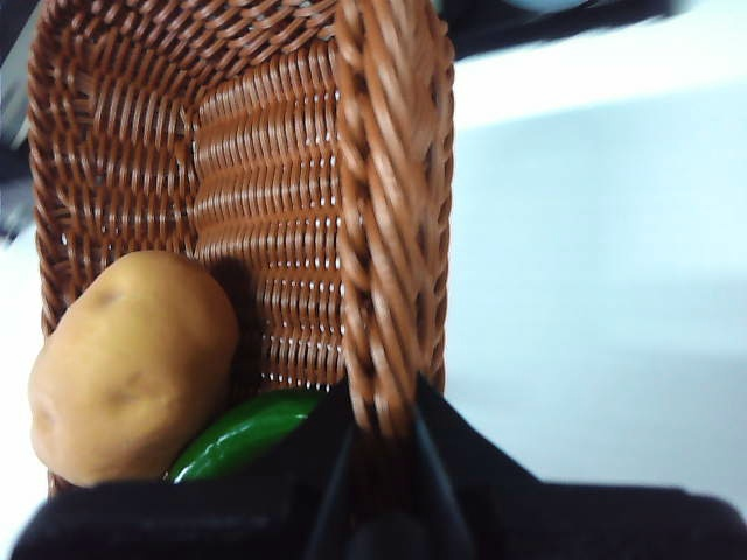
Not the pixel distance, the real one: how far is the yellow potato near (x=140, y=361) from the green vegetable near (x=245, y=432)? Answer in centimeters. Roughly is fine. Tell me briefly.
Best guess: 4 centimeters.
